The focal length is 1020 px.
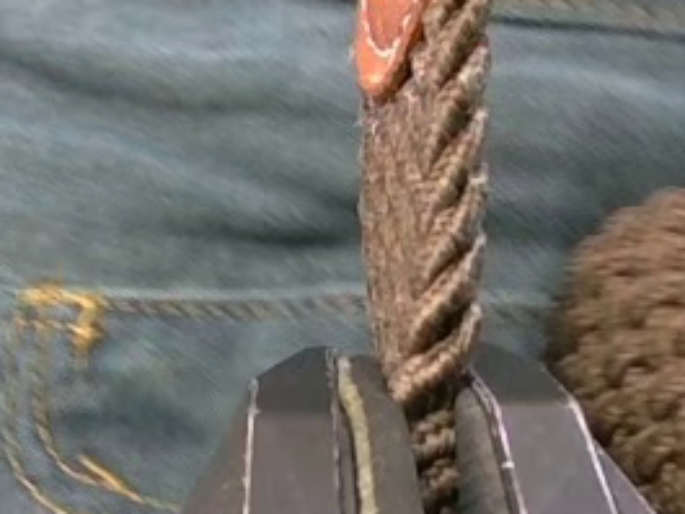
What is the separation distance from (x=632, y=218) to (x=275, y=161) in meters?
0.072

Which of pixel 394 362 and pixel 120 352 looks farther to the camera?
pixel 120 352

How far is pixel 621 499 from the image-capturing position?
2.68 inches

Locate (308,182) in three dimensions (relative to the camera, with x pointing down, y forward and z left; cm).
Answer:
(-1.2, 17.1, 0.6)

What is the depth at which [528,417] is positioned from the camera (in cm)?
7.4

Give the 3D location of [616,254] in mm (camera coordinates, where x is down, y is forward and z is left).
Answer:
(0, 115, -31)

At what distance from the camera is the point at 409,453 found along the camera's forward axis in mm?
75

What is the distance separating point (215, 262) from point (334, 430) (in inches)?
3.88

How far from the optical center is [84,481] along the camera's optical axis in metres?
0.159

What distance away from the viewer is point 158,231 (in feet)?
0.584

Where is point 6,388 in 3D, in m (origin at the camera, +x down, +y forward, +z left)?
(0.023, 0.172, 0.058)

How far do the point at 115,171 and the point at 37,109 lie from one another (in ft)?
0.092

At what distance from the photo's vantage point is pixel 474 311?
81mm

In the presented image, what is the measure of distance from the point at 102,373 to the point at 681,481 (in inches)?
4.22

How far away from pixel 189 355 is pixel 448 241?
0.091 m

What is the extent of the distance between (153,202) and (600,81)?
0.260ft

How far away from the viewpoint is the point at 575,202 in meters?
0.150

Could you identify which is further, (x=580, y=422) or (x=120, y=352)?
(x=120, y=352)

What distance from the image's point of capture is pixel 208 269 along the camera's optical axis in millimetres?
170

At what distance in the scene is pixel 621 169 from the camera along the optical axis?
15.0 centimetres
